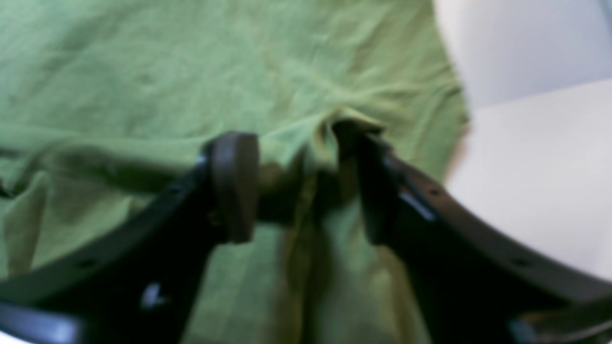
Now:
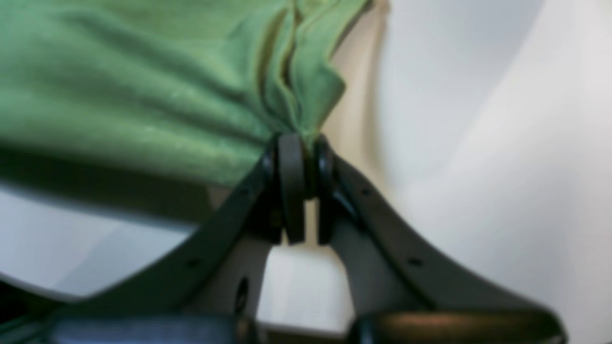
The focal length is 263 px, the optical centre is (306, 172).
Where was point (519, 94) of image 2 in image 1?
out of view
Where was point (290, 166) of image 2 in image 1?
moved
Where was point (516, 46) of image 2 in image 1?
out of view
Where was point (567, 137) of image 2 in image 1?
out of view
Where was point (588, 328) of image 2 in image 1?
out of view
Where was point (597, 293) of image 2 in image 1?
out of view
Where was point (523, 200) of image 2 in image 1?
out of view
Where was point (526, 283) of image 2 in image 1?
out of view
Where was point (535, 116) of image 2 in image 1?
out of view
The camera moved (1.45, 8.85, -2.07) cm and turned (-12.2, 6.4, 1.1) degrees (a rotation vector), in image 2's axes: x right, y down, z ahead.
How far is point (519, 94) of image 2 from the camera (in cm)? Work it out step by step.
Match in image 1: out of view, so can't triangulate
Depth by eye ≈ 19.5 cm
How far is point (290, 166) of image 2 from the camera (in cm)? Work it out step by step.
Match in image 1: it moved, so can't triangulate
Depth by eye ≈ 9.3 cm
